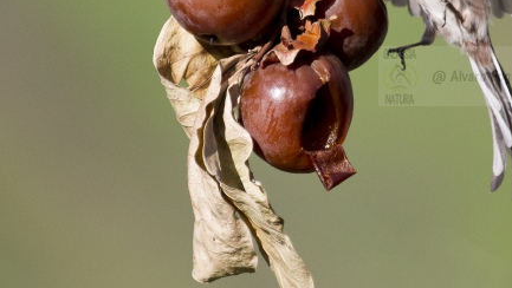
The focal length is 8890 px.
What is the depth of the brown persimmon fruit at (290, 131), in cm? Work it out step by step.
Opposite edges: (327, 54), (327, 191)
Physical size ≈ 6.7 cm
Apparent size = 191 - 54 = 137 px
Distance from the camera = focal length · physical size / apparent size = 8890 · 6.7 / 137 = 434.8 cm
